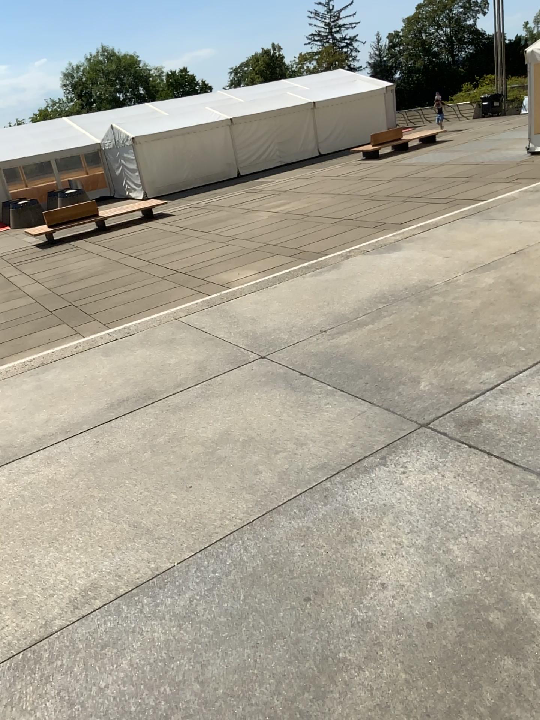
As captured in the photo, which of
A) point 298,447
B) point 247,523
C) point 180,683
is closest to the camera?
point 180,683

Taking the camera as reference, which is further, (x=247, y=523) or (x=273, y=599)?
(x=247, y=523)

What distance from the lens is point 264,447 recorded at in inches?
110

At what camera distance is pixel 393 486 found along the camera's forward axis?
91.8 inches

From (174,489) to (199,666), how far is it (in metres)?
0.97

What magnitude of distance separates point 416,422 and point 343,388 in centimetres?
53

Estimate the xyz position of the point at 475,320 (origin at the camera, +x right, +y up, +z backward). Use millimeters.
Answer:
(1262, 192, -3621)

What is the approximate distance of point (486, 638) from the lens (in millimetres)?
1634

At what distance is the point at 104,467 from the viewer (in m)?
2.88

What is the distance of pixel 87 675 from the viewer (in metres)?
1.75

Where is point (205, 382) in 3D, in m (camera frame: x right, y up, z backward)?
(-0.39, -0.19, -3.62)

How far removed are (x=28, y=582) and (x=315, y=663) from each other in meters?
1.16

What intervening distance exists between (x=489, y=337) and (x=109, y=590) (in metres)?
2.42

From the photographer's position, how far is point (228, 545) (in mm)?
2180

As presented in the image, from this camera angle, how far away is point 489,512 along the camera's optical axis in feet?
6.86

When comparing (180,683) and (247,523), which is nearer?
(180,683)

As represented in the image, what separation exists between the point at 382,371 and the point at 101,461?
1.54m

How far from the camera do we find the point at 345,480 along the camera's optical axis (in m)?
2.43

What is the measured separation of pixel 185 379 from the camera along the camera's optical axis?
12.3 feet

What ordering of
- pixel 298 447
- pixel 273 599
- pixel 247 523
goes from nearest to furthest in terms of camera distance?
pixel 273 599 → pixel 247 523 → pixel 298 447

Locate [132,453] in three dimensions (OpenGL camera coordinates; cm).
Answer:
(-68, -50, -296)

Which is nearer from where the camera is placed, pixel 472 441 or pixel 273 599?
pixel 273 599

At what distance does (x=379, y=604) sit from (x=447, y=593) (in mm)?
206
